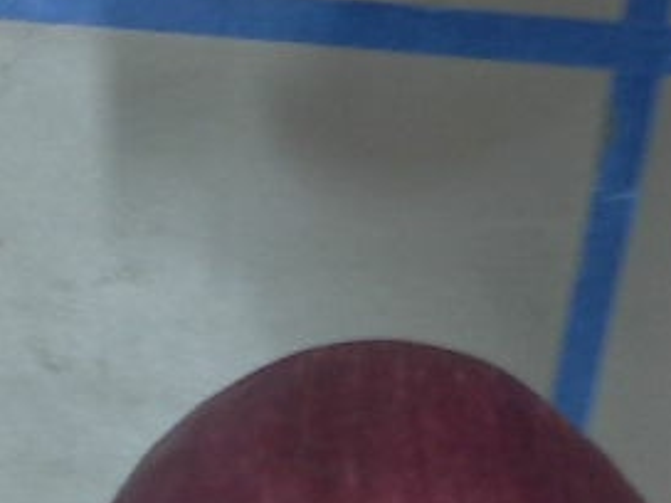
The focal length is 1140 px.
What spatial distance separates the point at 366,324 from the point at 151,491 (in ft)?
0.429

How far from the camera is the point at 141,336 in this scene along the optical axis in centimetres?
25.6

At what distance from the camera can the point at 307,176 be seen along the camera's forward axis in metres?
0.244

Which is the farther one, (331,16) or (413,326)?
(413,326)

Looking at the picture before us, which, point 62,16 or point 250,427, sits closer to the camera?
point 250,427

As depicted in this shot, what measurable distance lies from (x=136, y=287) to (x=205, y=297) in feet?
0.051

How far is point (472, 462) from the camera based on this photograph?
0.402ft

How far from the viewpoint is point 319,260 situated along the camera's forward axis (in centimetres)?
25.2

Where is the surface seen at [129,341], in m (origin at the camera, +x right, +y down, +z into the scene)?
(-0.046, 0.020, 0.257)

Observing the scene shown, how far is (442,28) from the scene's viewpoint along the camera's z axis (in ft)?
0.769

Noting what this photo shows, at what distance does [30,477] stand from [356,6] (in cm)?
13.3

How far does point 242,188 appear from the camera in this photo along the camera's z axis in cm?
24.5

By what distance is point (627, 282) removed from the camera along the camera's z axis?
0.844ft

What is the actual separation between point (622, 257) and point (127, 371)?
0.372 ft

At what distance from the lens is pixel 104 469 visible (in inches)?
10.55

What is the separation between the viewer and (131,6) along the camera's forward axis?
229mm

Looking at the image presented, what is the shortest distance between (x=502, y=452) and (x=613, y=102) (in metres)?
0.134

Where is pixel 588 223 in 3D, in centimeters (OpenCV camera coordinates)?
(5.5, -0.6, 25.2)

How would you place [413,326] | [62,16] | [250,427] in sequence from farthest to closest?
[413,326], [62,16], [250,427]

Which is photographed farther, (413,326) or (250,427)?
(413,326)

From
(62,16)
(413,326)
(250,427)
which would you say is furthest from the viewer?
(413,326)

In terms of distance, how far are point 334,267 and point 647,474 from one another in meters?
0.091

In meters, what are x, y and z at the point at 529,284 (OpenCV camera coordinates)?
(0.043, 0.007, 0.256)
